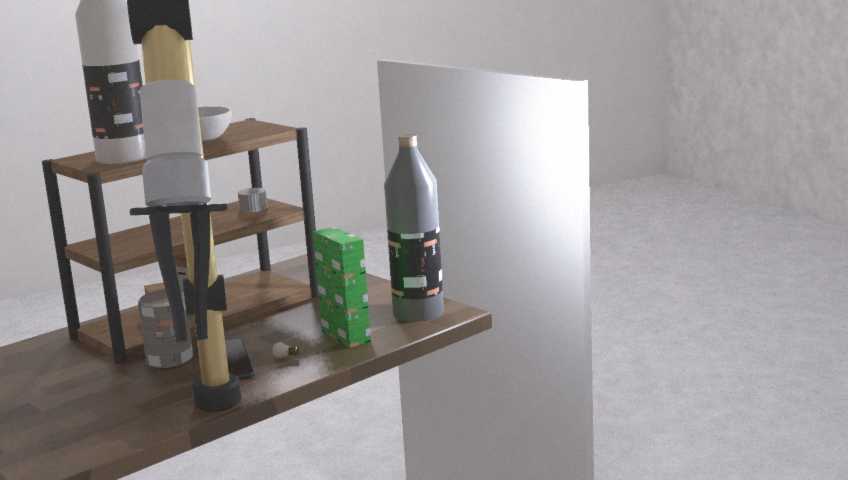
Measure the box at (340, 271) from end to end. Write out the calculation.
Real size ≈ 18.8 cm
Edges: (337, 228), (347, 345)
Size in pixels = sqrt((347 - 337)^2 + (345 - 228)^2) = 117 px
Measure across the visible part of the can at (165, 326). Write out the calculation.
Real size ≈ 12.4 cm
Edges: (160, 290), (171, 368)
Size in pixels = sqrt((171 - 160)^2 + (368 - 290)^2) = 79 px
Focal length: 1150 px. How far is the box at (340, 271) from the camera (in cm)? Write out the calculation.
Depth = focal length * real size / size in pixels = 1150 * 18.8 / 117 = 184.8 cm
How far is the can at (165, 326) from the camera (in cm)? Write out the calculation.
Depth = focal length * real size / size in pixels = 1150 * 12.4 / 79 = 180.5 cm
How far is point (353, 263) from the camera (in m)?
1.818
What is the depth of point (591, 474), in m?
2.231
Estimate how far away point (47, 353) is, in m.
1.904
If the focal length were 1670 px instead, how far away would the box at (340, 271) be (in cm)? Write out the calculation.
Depth = focal length * real size / size in pixels = 1670 * 18.8 / 117 = 268.3 cm
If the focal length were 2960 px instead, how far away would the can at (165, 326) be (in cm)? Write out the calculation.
Depth = focal length * real size / size in pixels = 2960 * 12.4 / 79 = 464.6 cm
